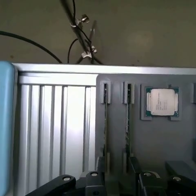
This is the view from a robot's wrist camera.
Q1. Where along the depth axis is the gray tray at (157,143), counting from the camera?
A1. 258 mm, roughly.

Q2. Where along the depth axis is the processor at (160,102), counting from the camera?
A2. 247 mm, roughly.

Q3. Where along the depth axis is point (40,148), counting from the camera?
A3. 277 mm, roughly.

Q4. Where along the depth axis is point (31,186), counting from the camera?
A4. 275 mm, roughly.

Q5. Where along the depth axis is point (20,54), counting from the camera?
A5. 1154 mm, roughly.

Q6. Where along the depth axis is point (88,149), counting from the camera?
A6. 275 mm, roughly.

